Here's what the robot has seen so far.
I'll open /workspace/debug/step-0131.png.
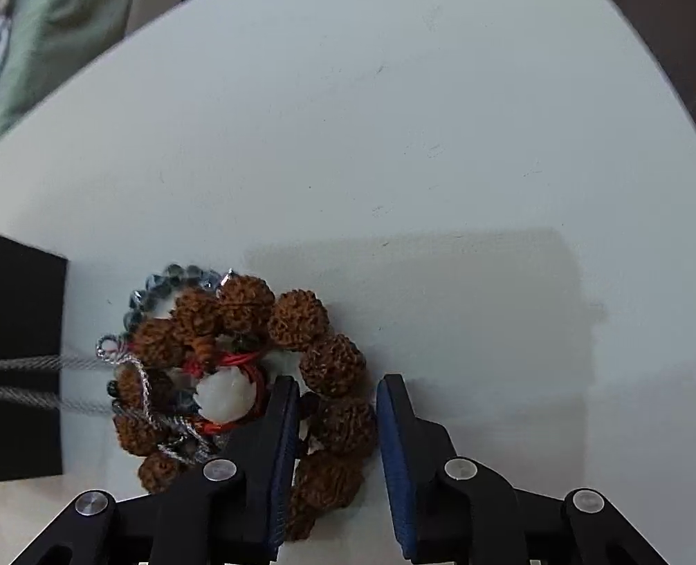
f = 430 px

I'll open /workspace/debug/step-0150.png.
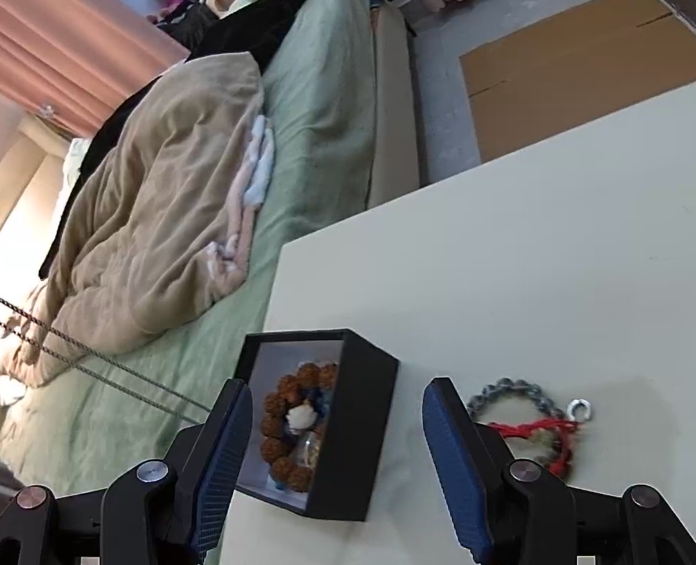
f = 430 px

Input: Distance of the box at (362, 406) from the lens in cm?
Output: 25.5
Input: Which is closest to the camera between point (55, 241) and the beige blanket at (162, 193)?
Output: beige blanket at (162, 193)
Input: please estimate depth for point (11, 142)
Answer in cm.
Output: 179.1
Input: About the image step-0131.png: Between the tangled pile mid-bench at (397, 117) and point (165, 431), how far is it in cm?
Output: 13.6
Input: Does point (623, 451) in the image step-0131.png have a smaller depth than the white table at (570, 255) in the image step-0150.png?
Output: yes
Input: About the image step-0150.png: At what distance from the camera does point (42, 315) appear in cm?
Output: 97.8
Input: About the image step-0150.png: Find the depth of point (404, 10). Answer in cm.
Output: 142.7
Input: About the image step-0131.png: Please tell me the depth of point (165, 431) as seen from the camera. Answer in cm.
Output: 13.0
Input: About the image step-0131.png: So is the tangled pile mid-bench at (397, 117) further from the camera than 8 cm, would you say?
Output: yes
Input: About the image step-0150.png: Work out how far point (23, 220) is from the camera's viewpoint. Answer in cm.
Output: 179.4
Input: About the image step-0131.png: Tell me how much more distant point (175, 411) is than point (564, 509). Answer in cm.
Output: 6.7
